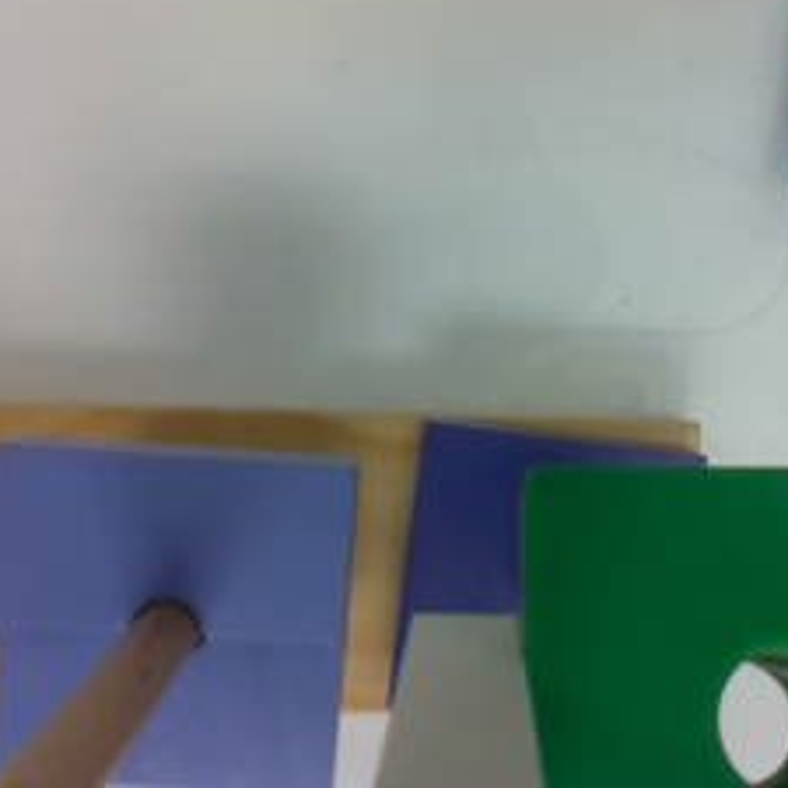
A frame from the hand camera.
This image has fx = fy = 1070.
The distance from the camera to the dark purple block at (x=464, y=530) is 30 cm.
